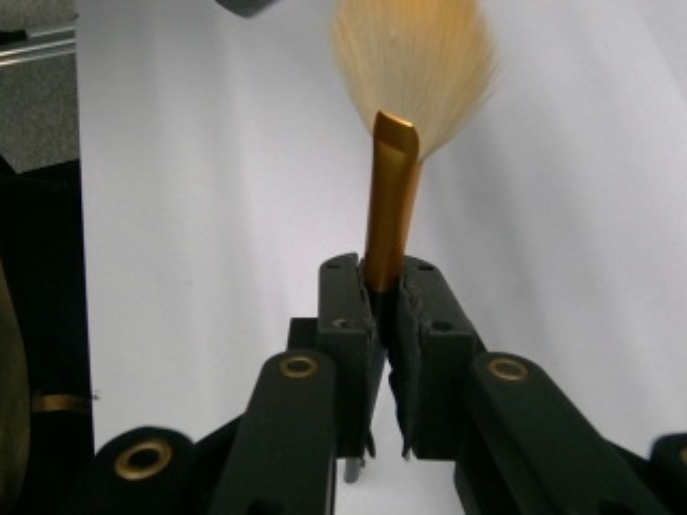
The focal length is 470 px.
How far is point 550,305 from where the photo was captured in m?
0.191

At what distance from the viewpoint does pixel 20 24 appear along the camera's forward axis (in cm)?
104.9

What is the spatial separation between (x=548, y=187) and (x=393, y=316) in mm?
147

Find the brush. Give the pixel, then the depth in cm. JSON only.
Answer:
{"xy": [391, 202], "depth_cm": 8.6}

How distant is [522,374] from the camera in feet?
0.222

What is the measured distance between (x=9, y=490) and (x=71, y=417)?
4.7 cm

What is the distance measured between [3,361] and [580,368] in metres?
0.309

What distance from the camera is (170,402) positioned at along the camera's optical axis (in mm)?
182

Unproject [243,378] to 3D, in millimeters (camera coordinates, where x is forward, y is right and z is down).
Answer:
(184, -40, 48)

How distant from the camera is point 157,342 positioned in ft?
0.624

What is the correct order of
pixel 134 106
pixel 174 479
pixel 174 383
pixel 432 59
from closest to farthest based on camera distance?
pixel 174 479
pixel 432 59
pixel 174 383
pixel 134 106

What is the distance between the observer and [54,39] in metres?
1.036

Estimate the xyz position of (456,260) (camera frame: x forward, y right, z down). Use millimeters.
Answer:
(199, 47, 1)

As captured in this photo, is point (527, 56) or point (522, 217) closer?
point (522, 217)

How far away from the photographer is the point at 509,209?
0.206 metres

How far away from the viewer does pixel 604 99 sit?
22.3cm

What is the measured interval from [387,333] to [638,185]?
6.78 inches
